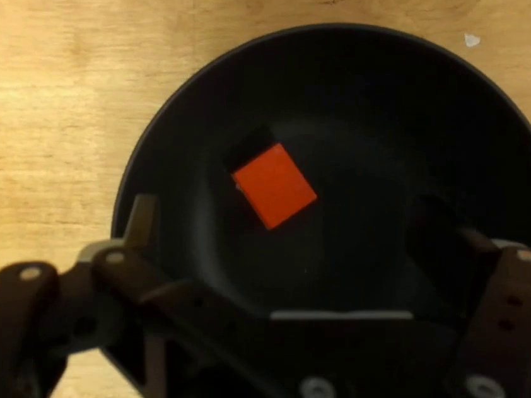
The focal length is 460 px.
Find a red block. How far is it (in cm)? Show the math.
Pixel: (275, 187)
Opposite edges: (254, 158), (294, 215)
Size in the image = sqrt((294 - 254)^2 + (215 - 158)^2) = 70 px
Actual size ≈ 3.3 cm
Distance = focal length * actual size / size in the image = 460 * 3.3 / 70 = 21.7 cm
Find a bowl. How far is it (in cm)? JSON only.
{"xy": [368, 79], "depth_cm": 20.0}
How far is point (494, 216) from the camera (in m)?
0.194
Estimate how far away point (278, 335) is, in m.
0.079
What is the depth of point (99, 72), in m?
0.243
